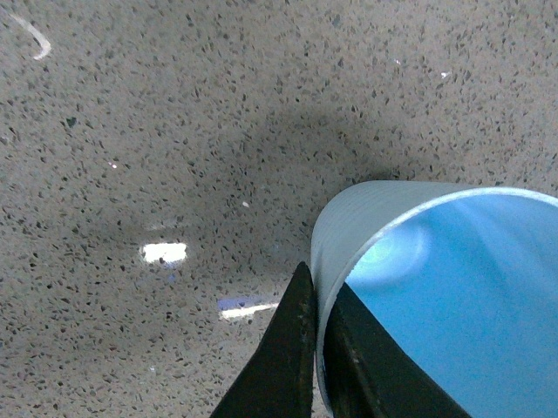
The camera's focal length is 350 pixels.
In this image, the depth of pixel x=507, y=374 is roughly 10.6 centimetres.
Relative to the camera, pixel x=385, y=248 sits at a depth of 16.5 centimetres.
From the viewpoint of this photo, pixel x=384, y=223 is 7.5 centimetres away.
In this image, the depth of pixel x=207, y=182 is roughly 15.2 centimetres.
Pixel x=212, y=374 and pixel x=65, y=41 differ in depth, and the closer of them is pixel x=65, y=41.
